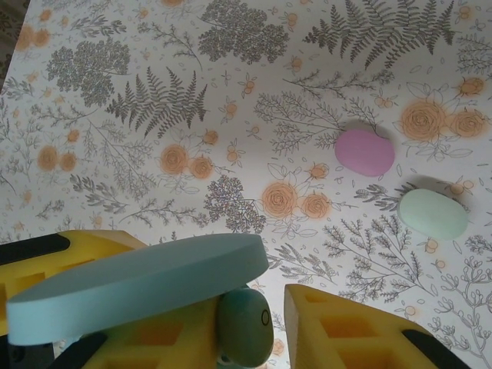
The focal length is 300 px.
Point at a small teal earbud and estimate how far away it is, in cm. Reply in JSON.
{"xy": [244, 327], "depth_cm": 7.9}
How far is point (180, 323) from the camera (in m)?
0.070
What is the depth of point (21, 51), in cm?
49.5
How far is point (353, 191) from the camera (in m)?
0.325
